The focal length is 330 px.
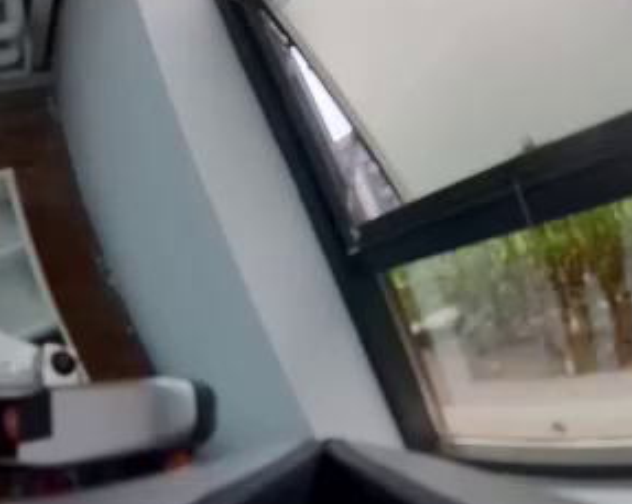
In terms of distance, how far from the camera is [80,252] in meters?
1.426

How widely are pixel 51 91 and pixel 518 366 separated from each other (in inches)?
97.41

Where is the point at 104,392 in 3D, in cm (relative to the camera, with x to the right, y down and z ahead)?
(-7.5, 4.9, 10.0)

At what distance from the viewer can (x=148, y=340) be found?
54.25 inches

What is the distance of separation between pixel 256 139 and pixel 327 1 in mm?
445

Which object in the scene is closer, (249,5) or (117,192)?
(249,5)

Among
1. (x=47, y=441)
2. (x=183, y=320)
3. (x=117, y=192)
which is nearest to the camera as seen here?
(x=47, y=441)

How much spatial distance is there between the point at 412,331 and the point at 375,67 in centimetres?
77.2

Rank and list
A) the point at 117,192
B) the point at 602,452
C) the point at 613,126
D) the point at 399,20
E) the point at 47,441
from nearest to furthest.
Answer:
the point at 47,441 < the point at 613,126 < the point at 602,452 < the point at 399,20 < the point at 117,192

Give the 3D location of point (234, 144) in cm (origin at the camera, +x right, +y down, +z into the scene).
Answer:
(-18.6, -24.9, 73.8)

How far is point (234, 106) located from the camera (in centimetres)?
77.1

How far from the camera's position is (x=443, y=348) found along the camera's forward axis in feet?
3.100

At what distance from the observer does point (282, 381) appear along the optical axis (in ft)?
2.158

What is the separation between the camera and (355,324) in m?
0.816

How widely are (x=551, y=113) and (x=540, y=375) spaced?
2.225 feet

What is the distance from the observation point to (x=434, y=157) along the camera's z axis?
2.966ft

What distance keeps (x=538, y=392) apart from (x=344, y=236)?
700mm

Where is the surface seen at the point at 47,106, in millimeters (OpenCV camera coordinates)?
(-1462, -821, 1469)

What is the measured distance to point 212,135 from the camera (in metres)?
0.701

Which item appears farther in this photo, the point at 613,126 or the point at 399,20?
the point at 399,20

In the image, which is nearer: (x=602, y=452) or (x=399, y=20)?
(x=602, y=452)

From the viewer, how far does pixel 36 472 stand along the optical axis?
0.090 m

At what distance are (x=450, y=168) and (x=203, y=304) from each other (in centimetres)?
76.8
